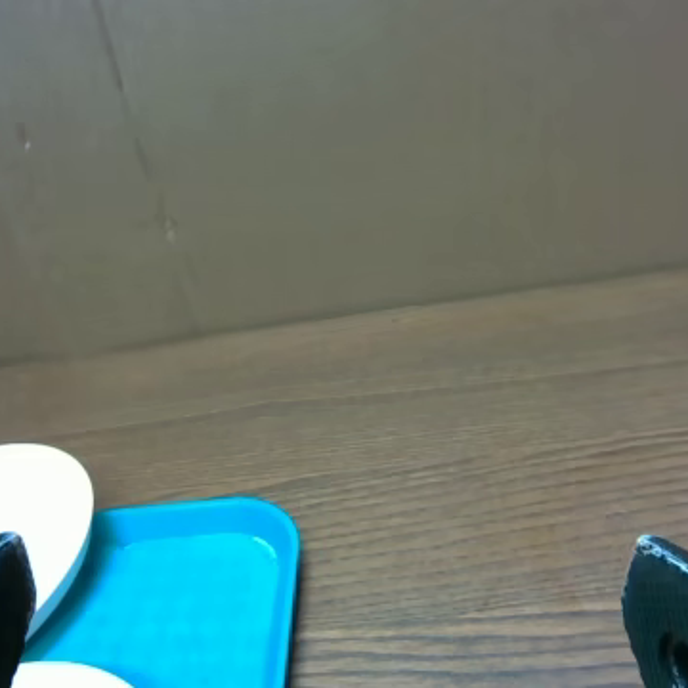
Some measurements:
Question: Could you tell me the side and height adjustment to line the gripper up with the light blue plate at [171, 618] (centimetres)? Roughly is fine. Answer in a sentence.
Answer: You'd go 8 centimetres to the left and 19 centimetres down.

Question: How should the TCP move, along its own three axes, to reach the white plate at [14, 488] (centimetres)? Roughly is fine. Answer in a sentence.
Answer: Measured from the fingertips in the gripper's frame, the white plate at [14, 488] lies 21 centimetres to the left, 19 centimetres down and 26 centimetres forward.

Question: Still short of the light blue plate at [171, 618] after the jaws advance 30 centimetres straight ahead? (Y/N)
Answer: N

